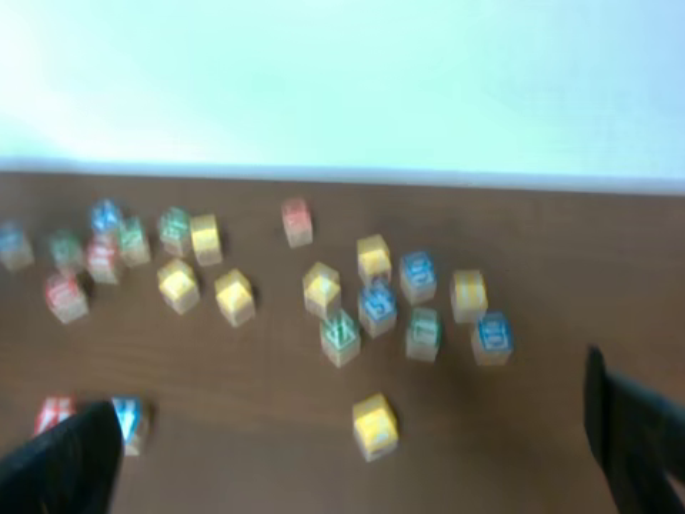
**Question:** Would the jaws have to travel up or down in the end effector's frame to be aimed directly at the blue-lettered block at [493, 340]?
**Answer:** You'd move down.

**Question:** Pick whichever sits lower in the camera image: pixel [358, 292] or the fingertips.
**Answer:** In the camera image, the fingertips appear lower than pixel [358, 292].

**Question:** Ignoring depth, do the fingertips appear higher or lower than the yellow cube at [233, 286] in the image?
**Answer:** In the image, the fingertips appear lower than the yellow cube at [233, 286].

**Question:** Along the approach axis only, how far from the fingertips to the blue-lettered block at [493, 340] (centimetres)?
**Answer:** 31.7 centimetres along the approach axis.

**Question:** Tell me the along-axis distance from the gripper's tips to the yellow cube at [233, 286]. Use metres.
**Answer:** Around 0.374 metres forward.

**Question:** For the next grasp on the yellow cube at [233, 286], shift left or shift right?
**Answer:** It's left for the yellow cube at [233, 286].

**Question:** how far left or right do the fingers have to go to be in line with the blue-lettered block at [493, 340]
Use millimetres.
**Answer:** I'd say 154 millimetres to the right.

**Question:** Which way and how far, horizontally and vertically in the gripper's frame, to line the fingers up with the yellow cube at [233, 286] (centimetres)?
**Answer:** The gripper should go 11.7 centimetres to the left and 17.0 centimetres down.

